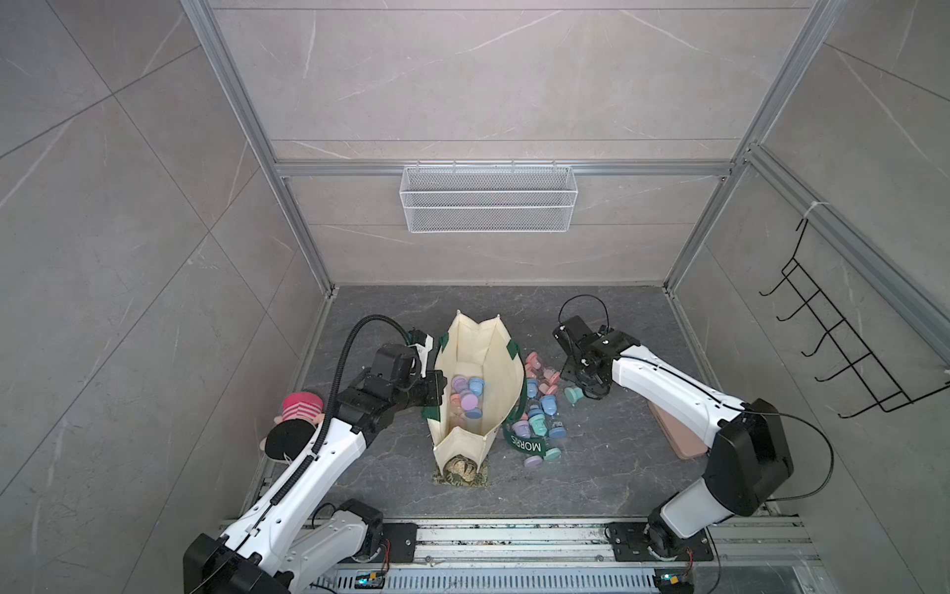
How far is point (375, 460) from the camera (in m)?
0.866
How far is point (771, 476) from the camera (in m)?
0.460
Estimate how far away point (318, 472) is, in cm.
46.2
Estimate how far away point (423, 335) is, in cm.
71.8
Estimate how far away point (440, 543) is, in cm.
76.7
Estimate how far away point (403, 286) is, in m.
1.226
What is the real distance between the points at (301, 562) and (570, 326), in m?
0.556
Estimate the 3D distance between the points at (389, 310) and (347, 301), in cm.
15.8
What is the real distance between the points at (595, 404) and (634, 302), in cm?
41.9
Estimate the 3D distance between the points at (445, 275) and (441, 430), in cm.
67.1
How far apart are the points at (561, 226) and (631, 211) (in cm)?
24.5
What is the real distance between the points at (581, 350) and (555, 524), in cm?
40.8
